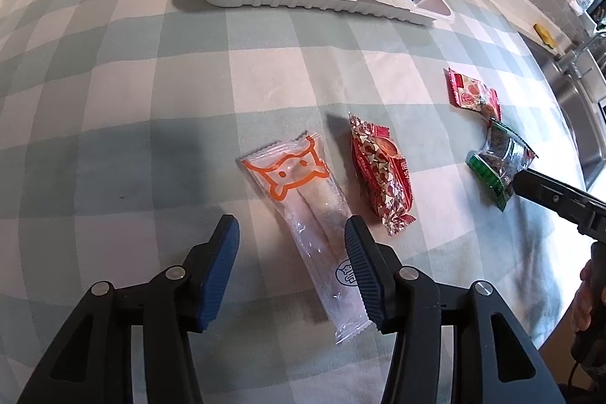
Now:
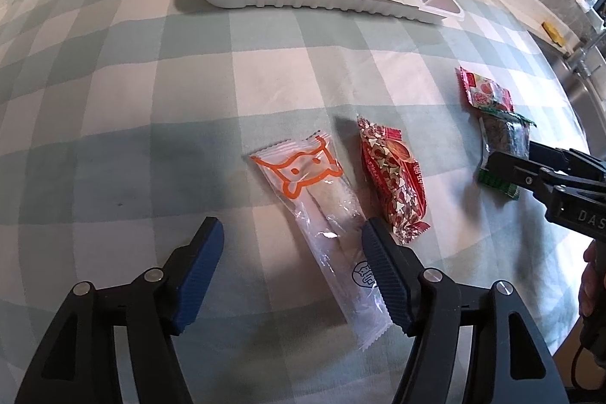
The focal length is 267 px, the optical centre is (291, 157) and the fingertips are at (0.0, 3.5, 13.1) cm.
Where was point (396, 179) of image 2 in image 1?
[385, 173]
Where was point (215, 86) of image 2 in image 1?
[212, 84]
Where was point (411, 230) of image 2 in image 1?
[398, 222]
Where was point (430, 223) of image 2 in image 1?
[416, 216]
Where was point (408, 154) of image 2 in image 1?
[396, 151]
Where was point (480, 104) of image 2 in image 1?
[468, 104]
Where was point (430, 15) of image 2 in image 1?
[421, 17]
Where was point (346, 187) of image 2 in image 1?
[333, 186]
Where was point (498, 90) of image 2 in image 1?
[485, 91]
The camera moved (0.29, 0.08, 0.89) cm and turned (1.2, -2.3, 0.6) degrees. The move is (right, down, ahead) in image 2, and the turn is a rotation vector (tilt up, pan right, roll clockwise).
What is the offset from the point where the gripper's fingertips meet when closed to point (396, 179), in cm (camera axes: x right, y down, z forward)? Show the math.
Same point in image 1: (385, 173)
Lens distortion: small
Corrected for the turn = (385, 173) rotated by (-1.2, 2.3, -0.6) degrees = (398, 178)
Shift in x = 398 − 396 = 2 px, too small to triangulate
Depth ≈ 12.8 cm
Right of the camera ≈ 5.4 cm
Down from the camera ≈ 1.1 cm
Offset = (right, down, depth) − fingertips = (5.4, 1.1, 12.8) − (0.0, 3.5, 13.1) = (5.4, -2.4, -0.3) cm
Between the fingers? no
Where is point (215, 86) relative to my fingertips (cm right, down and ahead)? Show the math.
Same point in image 1: (212, 84)
Lens distortion: small
Corrected for the turn = (212, 84) rotated by (-1.2, 2.3, -0.6) degrees = (223, 92)
Shift in x = 223 − 215 = 8 px, too small to triangulate
Depth ≈ 15.8 cm
Right of the camera ≈ -4.8 cm
Down from the camera ≈ -4.4 cm
Offset = (right, down, depth) − fingertips = (-4.8, -4.4, 15.8) − (0.0, 3.5, 13.1) = (-4.8, -7.9, 2.7) cm
Between the fingers? no
